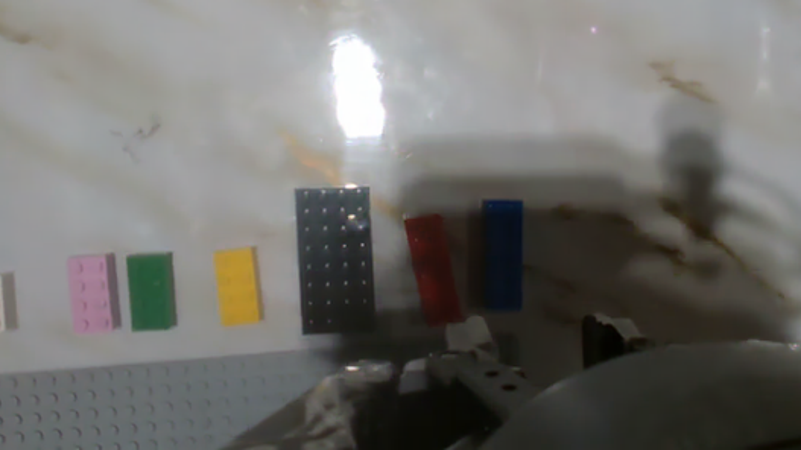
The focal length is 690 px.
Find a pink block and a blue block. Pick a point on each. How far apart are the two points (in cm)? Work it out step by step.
Pink block: pixel (94, 304), depth ~ 29.0 cm
Blue block: pixel (500, 212), depth ~ 29.7 cm
Offset in the image plane ~ 17.5 cm
Depth offset = 29.7 - 29.0 = 0.7 cm
Straight-line distance = sqrt(offset in the image plane**2 + depth offset**2) = sqrt(17.5**2 + 0.7**2) = 17.5 cm
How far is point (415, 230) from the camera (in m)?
0.30
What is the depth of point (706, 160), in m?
0.31
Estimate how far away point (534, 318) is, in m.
0.31
